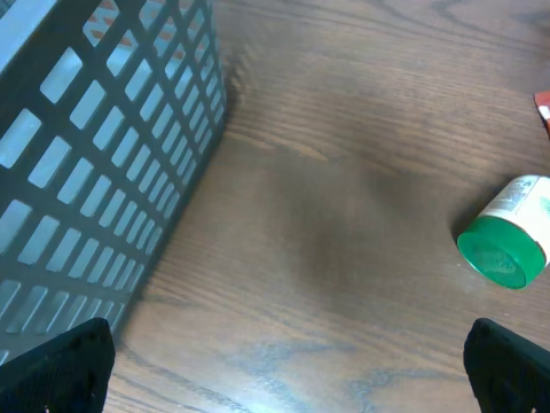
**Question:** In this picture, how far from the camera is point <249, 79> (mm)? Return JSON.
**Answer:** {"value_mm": 454}

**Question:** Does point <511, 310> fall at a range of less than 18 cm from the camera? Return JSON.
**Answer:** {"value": false}

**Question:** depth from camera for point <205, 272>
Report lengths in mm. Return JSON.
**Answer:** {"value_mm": 375}

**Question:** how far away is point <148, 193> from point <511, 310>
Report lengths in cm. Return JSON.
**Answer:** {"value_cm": 33}

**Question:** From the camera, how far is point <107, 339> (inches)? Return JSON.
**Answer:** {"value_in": 4}

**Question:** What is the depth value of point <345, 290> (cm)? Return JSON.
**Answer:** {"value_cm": 35}

